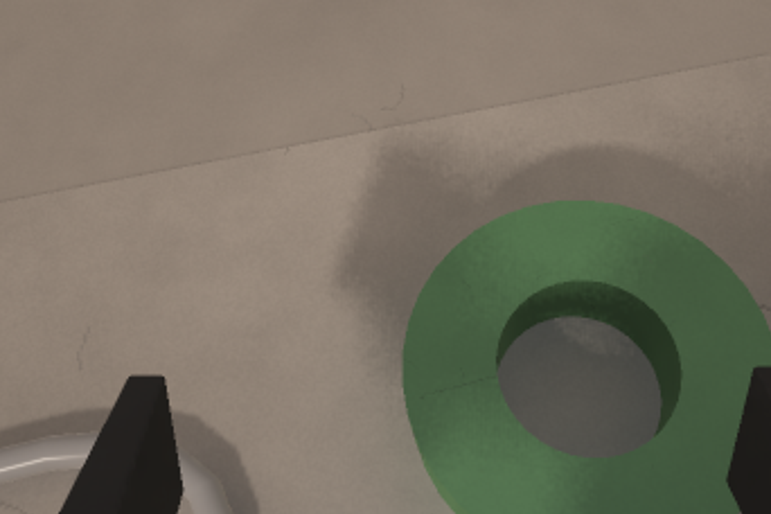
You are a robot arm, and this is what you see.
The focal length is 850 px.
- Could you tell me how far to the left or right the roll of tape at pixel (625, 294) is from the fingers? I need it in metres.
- Right: 0.034 m.
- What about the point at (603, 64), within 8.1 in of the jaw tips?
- Yes.
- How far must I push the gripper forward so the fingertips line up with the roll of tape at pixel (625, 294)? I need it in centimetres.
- About 3.8 cm.
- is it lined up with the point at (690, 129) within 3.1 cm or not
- No.
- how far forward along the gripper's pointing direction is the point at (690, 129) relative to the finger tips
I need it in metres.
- About 0.085 m.
